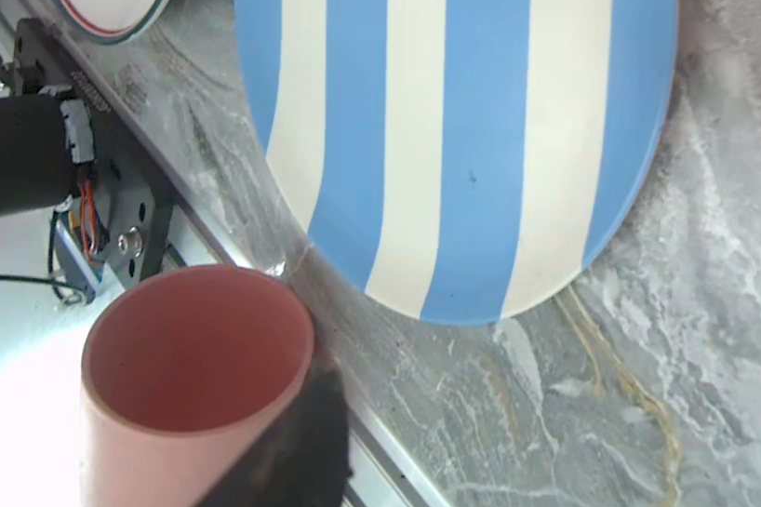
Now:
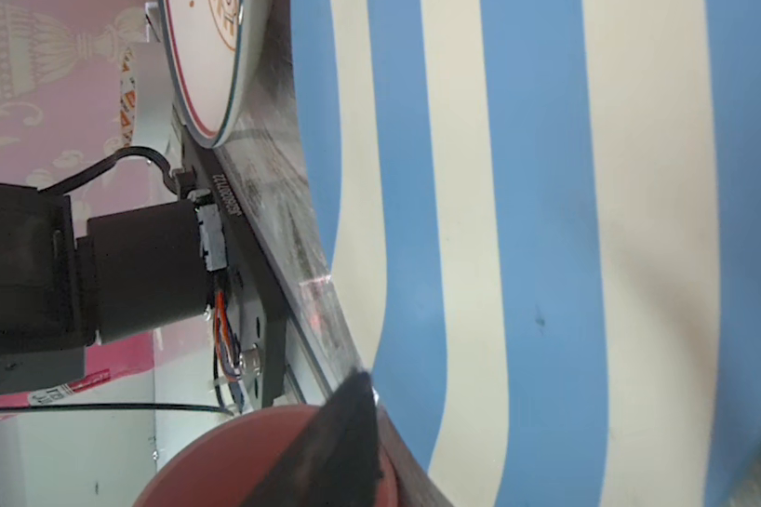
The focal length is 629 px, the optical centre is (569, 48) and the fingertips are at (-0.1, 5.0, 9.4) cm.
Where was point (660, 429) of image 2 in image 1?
[557, 225]
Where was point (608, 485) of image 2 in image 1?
[517, 269]
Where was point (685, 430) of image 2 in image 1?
[575, 220]
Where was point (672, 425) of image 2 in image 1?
[566, 220]
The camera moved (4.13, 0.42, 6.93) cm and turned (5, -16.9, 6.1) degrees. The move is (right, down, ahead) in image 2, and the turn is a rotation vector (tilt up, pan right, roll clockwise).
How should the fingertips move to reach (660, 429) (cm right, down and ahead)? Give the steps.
Match in image 1: (557, 225)
Lens distortion: small
With the camera's turn undone = (557, 225) rotated by (-5, 16.9, -6.1) degrees = (773, 285)
Parallax in y = 285 - 429 = -144 px
Pixels from centre = 285 - 48 = 237 px
Depth = (focal length * move down - pixels from centre * move ahead) / parallax = (629 * 0.42 - 237 * 6.93) / (-144) = (264.18 - 1642.41) / (-144) = -1378.23 / (-144) = 9.6 cm
Right of the camera: about 1.4 cm
Down from the camera: about 5.4 cm
From the fingertips = (right, down, depth) - fingertips = (1.4, 5.4, 9.6) - (-0.1, 5.0, 9.4) = (1.5, 0.4, 0.2) cm
Between the fingers? yes
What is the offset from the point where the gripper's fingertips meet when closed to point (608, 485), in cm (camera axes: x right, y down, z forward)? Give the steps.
Match in image 1: (517, 269)
Lens distortion: small
With the camera's turn undone = (517, 269) rotated by (-5, 16.9, -6.1) degrees = (735, 334)
Parallax in y = 334 - 485 = -151 px
Pixels from centre = 334 - 48 = 286 px
Depth = (focal length * move down - pixels from centre * move ahead) / parallax = (629 * 0.42 - 286 * 6.93) / (-151) = (264.18 - 1981.98) / (-151) = -1717.8 / (-151) = 11.4 cm
Right of the camera: about 0.7 cm
Down from the camera: about 7.4 cm
From the fingertips = (right, down, depth) - fingertips = (0.7, 7.4, 11.4) - (-0.1, 5.0, 9.4) = (0.8, 2.4, 2.0) cm
Between the fingers? no
